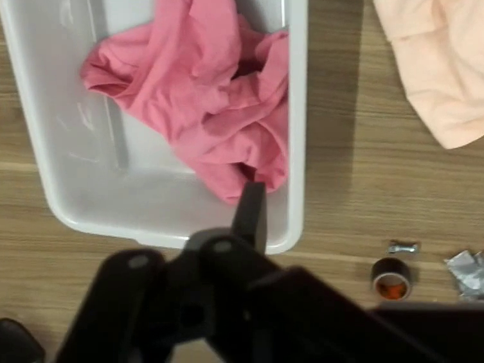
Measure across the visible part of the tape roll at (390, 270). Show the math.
Physical size ≈ 4.9 cm
Opposite edges: (371, 279), (411, 279)
Size in the image = 411 - 371 = 40 px
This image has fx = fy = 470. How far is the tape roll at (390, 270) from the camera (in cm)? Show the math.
Depth = focal length * physical size / size in the image = 470 * 4.9 / 40 = 57.6 cm
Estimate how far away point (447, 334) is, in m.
0.088
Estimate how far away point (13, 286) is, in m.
0.718
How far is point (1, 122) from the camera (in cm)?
59.1
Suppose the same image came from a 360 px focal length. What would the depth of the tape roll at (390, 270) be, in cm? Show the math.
Depth = focal length * physical size / size in the image = 360 * 4.9 / 40 = 44.1 cm
